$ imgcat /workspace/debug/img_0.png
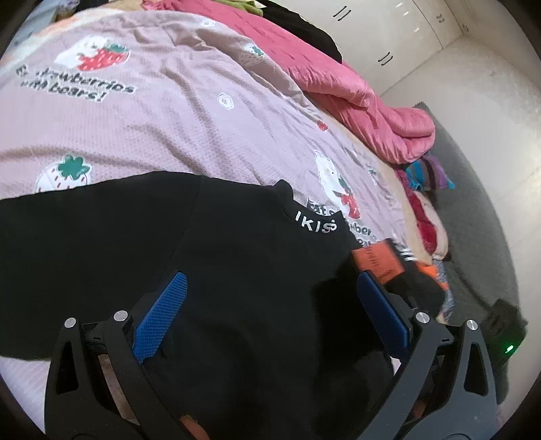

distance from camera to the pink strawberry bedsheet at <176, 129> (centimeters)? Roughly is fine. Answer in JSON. {"result_cm": 22}
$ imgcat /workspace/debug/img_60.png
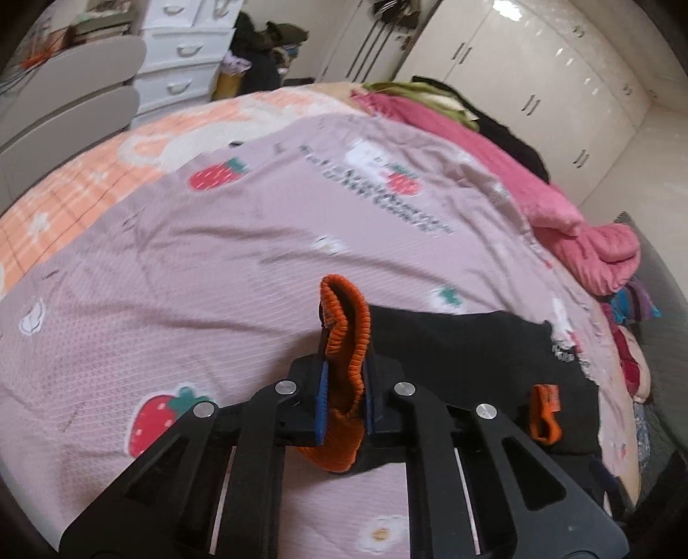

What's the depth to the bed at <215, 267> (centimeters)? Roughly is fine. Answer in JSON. {"result_cm": 20}
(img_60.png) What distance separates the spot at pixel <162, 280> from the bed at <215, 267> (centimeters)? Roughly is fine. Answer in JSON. {"result_cm": 5}
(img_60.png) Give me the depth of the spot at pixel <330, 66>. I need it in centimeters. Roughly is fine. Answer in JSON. {"result_cm": 245}
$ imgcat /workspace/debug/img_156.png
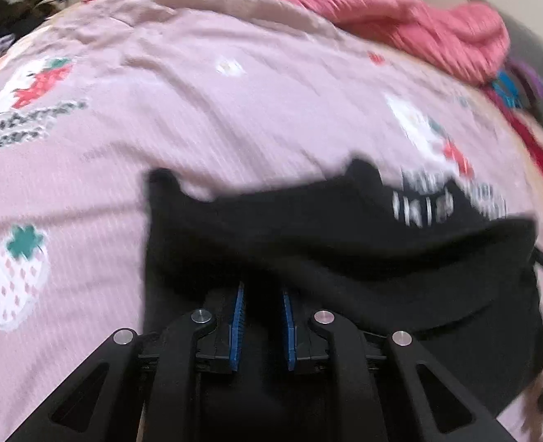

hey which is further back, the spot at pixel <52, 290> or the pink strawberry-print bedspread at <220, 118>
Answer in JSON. {"result": "pink strawberry-print bedspread at <220, 118>"}
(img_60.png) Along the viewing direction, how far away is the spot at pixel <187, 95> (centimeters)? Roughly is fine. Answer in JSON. {"result_cm": 89}
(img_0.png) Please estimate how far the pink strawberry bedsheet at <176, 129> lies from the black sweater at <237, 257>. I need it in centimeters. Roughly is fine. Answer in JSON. {"result_cm": 17}
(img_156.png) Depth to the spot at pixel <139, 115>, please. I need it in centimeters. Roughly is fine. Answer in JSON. {"result_cm": 18}
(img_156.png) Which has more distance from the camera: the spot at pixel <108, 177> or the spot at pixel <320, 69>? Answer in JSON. {"result": "spot at pixel <320, 69>"}
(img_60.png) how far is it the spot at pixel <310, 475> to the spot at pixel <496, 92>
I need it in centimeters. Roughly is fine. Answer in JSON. {"result_cm": 278}
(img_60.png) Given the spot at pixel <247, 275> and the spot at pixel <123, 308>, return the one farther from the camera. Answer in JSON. {"result": "spot at pixel <247, 275>"}
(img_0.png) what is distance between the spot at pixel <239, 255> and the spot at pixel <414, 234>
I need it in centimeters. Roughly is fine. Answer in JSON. {"result_cm": 98}
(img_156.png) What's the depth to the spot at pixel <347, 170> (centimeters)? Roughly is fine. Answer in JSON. {"result_cm": 19}
